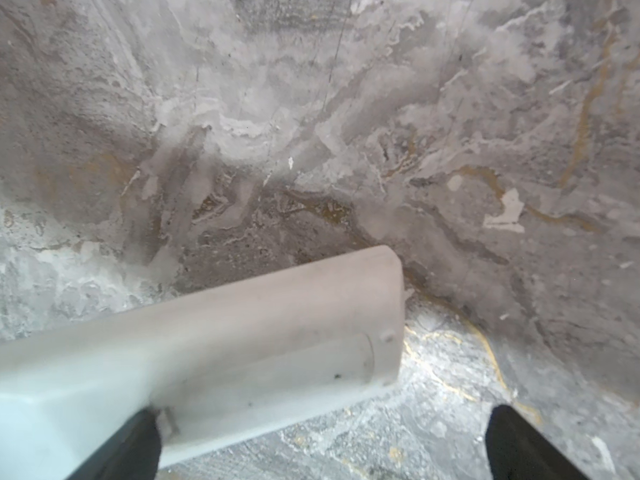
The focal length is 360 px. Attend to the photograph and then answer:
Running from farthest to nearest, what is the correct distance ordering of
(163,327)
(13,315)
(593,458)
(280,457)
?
(13,315), (280,457), (593,458), (163,327)

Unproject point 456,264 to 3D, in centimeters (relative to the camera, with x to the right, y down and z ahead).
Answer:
(4.7, 0.8, 12.5)

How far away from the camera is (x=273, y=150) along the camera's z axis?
13.5cm

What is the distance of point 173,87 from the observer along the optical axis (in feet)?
0.465

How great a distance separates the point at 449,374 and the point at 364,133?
8.8 centimetres

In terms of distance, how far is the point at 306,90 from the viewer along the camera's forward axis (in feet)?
0.418

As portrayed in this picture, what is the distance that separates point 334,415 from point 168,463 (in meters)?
0.069

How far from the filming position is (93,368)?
0.088 m

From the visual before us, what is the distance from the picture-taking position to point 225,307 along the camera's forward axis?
9.5 cm

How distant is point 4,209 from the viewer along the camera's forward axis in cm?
18.3

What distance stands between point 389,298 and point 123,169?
0.127 meters

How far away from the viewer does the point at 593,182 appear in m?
0.108

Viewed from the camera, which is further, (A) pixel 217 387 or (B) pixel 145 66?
(B) pixel 145 66

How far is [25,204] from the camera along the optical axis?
17.7 centimetres

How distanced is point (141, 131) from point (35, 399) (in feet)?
0.332

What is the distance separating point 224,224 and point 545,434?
13.8cm

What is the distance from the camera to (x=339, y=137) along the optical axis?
0.417ft

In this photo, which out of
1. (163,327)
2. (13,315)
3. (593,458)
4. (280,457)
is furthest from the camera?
(13,315)

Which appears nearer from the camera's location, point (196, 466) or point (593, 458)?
point (593, 458)

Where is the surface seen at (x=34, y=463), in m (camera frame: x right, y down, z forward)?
(-0.073, 0.053, 0.094)

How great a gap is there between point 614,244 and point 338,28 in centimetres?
10.9

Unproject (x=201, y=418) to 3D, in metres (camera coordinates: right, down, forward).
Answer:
(-0.031, 0.043, 0.095)

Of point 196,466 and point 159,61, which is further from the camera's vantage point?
point 196,466
